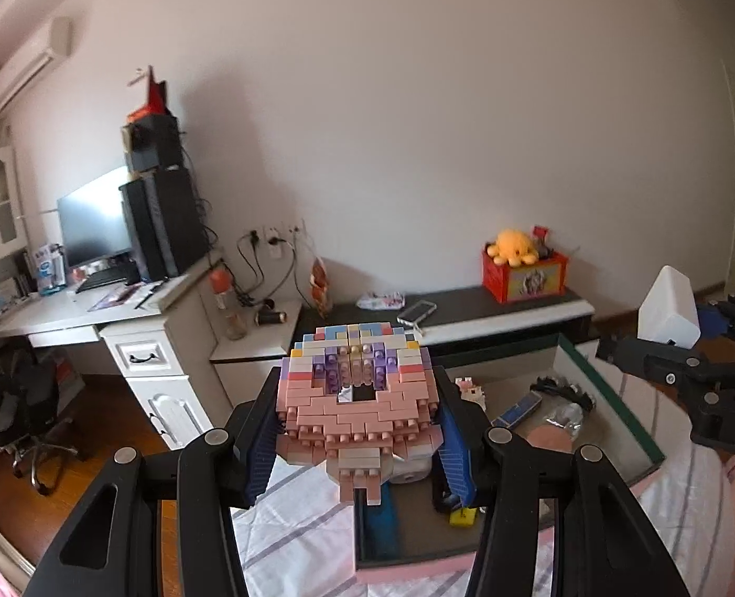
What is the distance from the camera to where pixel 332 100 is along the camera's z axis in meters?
1.048

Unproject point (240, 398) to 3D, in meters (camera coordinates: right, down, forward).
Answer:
(-0.472, 0.377, 1.109)

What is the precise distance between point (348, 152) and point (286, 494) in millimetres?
1139

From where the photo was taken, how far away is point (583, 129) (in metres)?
1.103

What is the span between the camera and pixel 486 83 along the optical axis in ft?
3.395

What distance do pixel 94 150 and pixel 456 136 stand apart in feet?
5.447

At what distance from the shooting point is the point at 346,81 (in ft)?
3.346

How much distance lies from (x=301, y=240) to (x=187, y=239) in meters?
0.448

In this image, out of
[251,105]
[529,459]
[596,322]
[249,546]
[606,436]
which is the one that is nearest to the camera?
[529,459]

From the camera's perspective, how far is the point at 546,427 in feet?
0.793

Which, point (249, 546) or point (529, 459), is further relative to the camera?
point (249, 546)

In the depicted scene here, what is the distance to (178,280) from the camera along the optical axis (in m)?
0.915

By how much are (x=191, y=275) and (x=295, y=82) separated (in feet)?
2.672

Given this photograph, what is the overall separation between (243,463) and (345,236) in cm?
123.0

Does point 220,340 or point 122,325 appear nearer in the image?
point 122,325

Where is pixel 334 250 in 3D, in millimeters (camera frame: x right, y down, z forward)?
(-133, -193, 1281)

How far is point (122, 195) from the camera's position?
801mm

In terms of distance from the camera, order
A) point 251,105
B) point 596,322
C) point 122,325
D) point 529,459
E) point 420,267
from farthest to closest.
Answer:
point 596,322, point 420,267, point 251,105, point 122,325, point 529,459

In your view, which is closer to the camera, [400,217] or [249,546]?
[249,546]

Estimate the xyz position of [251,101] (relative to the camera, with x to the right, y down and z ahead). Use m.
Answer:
(-0.440, -0.761, 1.021)

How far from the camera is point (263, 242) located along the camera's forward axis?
48.88 inches

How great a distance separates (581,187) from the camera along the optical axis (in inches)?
47.77

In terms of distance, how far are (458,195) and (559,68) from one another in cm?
83.7
